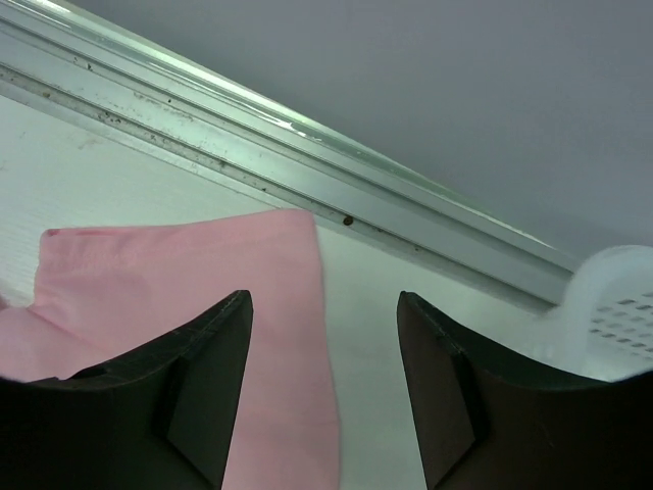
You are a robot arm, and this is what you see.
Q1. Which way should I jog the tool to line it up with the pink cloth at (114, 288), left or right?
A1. Left

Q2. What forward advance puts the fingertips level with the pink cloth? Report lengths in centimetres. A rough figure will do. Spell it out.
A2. Five centimetres

